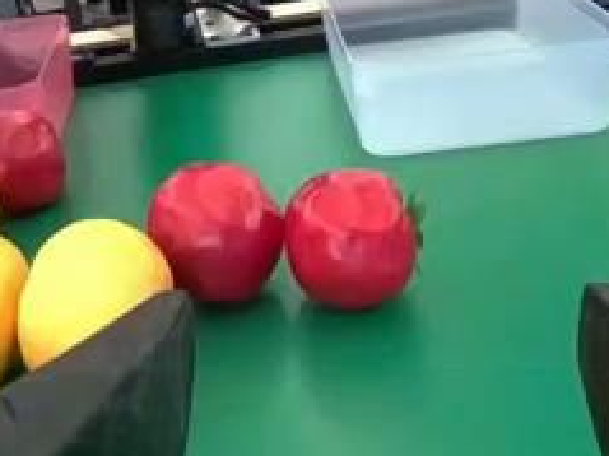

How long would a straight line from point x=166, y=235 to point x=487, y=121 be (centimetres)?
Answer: 25.3 centimetres
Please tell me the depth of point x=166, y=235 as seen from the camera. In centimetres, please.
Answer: 41.1 centimetres
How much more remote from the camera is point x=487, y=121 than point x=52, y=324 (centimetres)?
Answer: 21.2 centimetres
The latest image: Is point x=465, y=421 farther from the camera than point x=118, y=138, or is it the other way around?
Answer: point x=118, y=138
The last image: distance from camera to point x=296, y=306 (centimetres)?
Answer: 43.0 centimetres
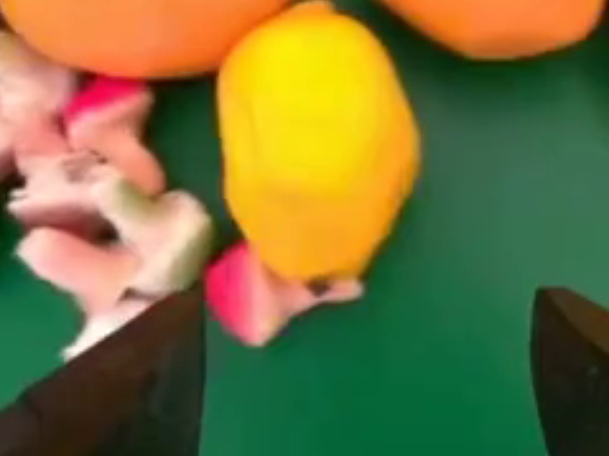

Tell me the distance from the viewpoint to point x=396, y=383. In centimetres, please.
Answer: 22.8 centimetres
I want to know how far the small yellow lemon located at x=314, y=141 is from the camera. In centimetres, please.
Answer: 19.3 centimetres
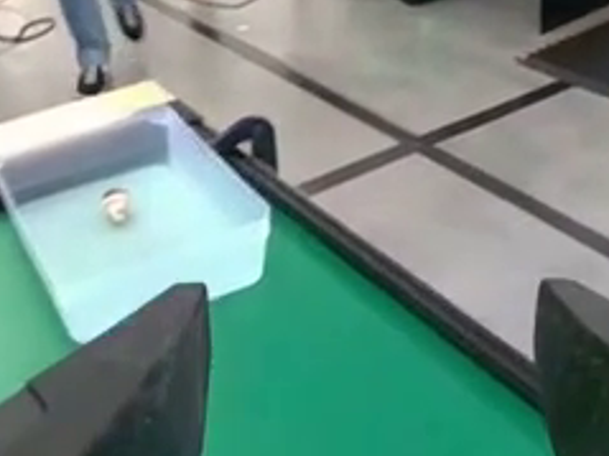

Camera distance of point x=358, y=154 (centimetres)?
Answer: 269.6 centimetres
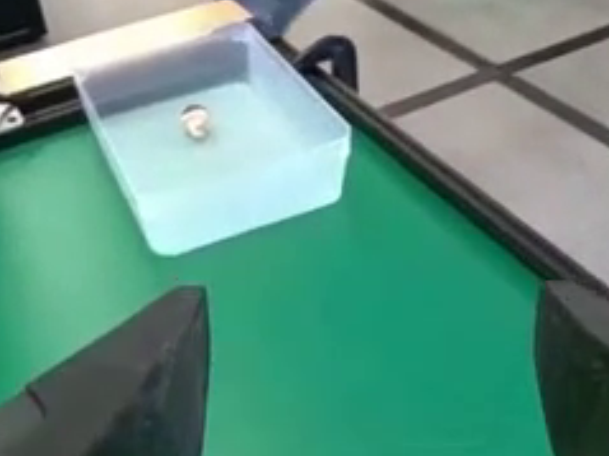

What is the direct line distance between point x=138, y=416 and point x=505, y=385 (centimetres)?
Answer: 51.9 centimetres
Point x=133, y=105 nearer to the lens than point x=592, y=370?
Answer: no
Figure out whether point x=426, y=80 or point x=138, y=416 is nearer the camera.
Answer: point x=138, y=416
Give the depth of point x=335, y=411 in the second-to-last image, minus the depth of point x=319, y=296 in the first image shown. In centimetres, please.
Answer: 20.3 centimetres
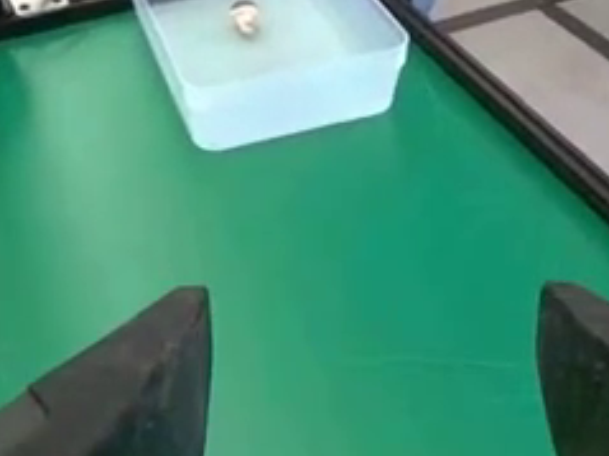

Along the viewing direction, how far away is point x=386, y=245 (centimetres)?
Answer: 59.5 centimetres
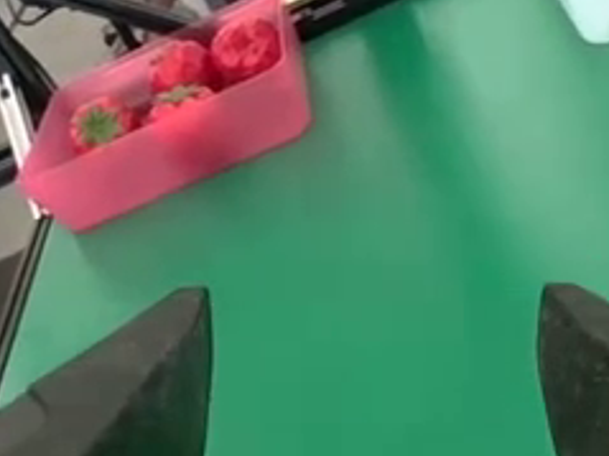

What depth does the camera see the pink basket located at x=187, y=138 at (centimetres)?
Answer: 68.1 centimetres
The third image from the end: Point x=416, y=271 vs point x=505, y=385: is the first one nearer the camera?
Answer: no
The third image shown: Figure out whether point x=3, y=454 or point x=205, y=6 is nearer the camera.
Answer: point x=3, y=454
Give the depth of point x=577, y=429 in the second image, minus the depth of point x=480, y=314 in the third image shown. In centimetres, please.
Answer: -191.5 centimetres
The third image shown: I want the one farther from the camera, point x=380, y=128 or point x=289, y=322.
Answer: point x=380, y=128
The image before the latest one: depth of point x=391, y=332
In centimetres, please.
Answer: 54.0 centimetres
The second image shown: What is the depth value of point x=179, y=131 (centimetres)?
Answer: 24.7 centimetres
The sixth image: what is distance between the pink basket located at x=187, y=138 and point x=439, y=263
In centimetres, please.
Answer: 26.8 centimetres
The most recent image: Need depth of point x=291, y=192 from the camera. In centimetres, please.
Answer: 63.4 centimetres
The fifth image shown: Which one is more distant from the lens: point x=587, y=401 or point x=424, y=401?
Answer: point x=424, y=401
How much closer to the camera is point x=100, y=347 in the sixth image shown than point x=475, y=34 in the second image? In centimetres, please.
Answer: 12.2 centimetres
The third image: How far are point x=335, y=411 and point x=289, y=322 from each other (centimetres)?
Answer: 10.3 centimetres
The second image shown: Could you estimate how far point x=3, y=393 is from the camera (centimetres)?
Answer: 24.5 centimetres
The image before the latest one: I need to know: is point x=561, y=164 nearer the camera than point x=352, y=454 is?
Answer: no
